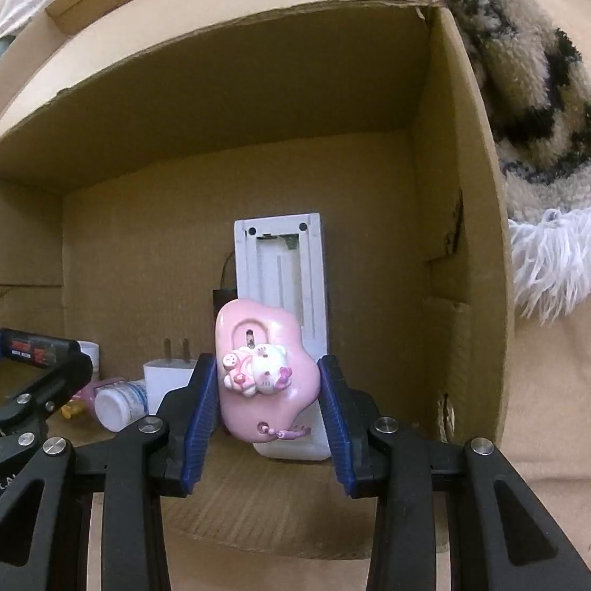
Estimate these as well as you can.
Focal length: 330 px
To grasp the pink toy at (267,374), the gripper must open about 34 millimeters.
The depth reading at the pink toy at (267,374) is 99 millimeters.
